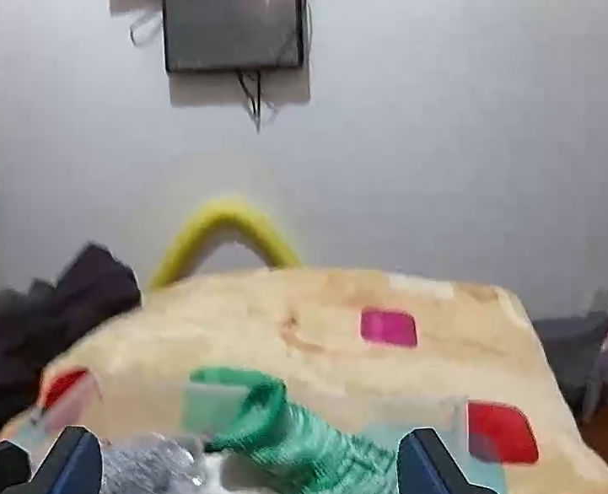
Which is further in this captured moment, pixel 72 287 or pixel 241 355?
pixel 72 287

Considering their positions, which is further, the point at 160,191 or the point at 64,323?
the point at 160,191

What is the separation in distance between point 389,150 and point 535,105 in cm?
48.7

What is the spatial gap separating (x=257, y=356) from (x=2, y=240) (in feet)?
4.76

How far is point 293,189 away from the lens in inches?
61.53

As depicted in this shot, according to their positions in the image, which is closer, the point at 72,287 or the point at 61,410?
the point at 61,410

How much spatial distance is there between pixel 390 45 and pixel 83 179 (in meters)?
1.04

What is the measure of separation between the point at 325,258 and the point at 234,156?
0.42 metres

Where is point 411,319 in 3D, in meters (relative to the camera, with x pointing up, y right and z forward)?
(-0.109, 0.168, 0.789)

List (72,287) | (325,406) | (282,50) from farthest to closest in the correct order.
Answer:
1. (282,50)
2. (72,287)
3. (325,406)

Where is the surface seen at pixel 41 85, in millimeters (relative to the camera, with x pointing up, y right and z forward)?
(550, -829, 1487)

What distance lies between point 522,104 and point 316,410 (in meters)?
1.26

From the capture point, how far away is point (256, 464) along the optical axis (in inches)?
7.90

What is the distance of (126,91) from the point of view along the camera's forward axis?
149.1 cm

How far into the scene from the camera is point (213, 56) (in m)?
1.38

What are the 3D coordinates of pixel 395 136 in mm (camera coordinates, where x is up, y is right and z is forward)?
(326, 270, 1500)

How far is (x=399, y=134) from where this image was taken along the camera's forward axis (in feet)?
4.92

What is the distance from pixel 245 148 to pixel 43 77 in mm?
711

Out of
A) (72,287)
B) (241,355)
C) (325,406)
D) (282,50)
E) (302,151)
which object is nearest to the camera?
(325,406)

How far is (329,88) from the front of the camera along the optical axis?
1468mm

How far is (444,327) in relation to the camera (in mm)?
770

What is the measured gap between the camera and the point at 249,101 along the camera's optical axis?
58.60 inches

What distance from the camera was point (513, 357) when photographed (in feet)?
2.33
